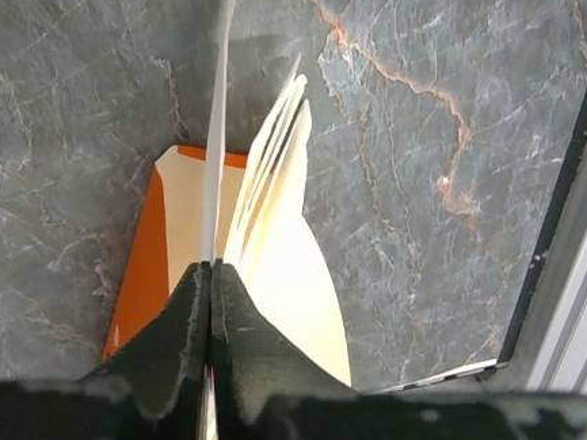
(1) Point to the orange wrapper, then give the depth in meters.
Solution: (137, 280), 0.237 meters
(2) Which one is more distant from the lens: the point at (536, 196) or the point at (213, 0)?
Solution: the point at (536, 196)
(3) How far into the scene is the point at (107, 268), counting from the camera?
Solution: 0.252 meters
